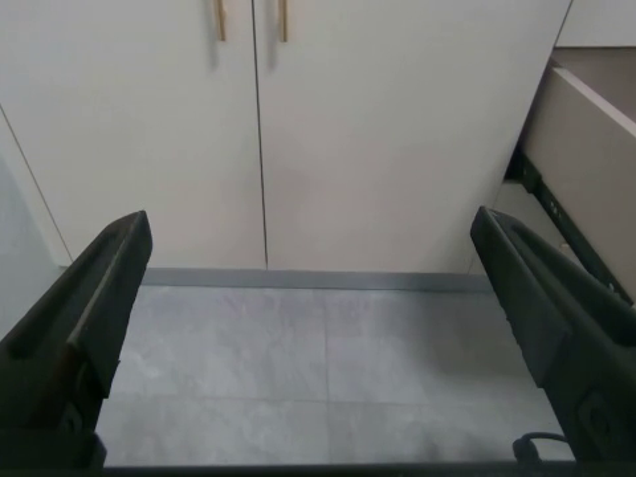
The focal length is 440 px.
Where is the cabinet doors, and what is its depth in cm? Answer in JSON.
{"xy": [391, 119], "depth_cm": 61.5}
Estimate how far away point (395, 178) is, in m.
0.682
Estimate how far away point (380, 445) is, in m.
0.701
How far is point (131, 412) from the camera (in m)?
0.750
